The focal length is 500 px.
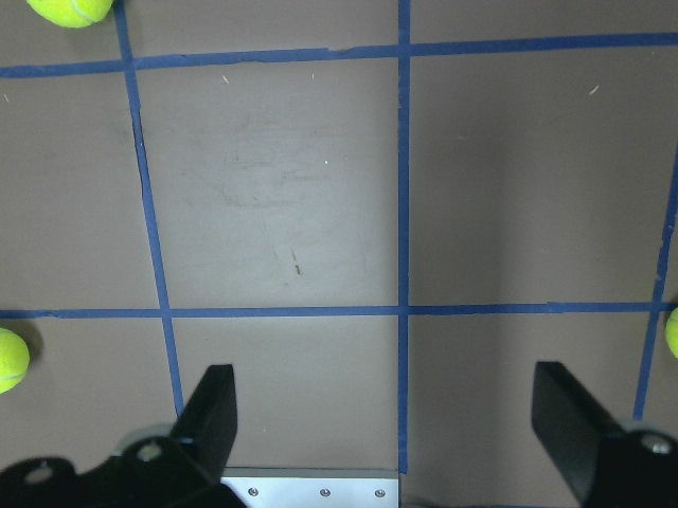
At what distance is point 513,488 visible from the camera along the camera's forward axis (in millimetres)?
543

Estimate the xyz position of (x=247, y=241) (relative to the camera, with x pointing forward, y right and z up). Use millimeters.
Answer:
(474, -95, 10)

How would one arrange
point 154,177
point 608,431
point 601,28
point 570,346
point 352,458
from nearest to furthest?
point 608,431
point 601,28
point 154,177
point 570,346
point 352,458

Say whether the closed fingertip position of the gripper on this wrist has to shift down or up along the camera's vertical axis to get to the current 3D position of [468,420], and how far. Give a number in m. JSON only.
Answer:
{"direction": "down", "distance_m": 0.139}

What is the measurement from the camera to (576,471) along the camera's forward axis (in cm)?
11.6

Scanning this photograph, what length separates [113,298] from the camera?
49.9 centimetres

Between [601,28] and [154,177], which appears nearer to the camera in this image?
[601,28]

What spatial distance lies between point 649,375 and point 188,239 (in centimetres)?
47.6

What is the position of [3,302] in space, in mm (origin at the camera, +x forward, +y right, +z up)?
(506, -353, -51)

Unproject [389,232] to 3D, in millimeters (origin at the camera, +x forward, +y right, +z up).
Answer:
(464, 39, 19)

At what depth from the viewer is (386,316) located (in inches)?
19.28

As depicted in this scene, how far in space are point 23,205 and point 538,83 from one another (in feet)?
1.592

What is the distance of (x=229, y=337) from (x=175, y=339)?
0.187 feet

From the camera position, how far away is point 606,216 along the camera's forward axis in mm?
449

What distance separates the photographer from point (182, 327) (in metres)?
0.505

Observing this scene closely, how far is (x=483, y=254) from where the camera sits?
0.465 m

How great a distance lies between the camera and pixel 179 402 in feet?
1.746

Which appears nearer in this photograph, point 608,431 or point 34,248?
point 608,431

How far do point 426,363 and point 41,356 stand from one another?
0.405 metres

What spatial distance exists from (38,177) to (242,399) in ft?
0.970

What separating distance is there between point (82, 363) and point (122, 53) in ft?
1.043

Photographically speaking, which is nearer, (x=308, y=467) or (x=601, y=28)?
(x=601, y=28)

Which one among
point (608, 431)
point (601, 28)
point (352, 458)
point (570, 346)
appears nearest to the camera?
point (608, 431)

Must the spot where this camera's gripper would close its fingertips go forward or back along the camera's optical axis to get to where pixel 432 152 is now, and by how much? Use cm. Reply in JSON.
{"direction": "forward", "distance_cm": 28.1}

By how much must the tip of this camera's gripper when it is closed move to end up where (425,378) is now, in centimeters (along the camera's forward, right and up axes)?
(34.9, 6.9, -9.1)

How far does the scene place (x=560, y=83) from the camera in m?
0.417

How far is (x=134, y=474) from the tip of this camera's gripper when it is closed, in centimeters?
8.5
